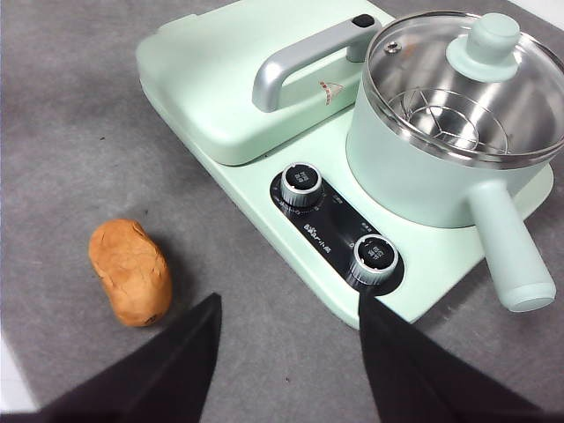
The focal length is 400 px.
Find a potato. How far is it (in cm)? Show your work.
Location: (128, 262)
Opposite edges: (109, 220), (155, 321)
Apparent span = √((155 − 109)² + (321 − 220)²) = 111 px
Real span ≈ 9.1 cm
Depth = focal length × real span / apparent span = 400 × 9.1 / 111 = 32.8 cm
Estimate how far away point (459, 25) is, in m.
0.33
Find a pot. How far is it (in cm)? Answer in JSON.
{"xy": [456, 123], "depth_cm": 35.9}
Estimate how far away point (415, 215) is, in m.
0.32
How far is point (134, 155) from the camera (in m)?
0.42
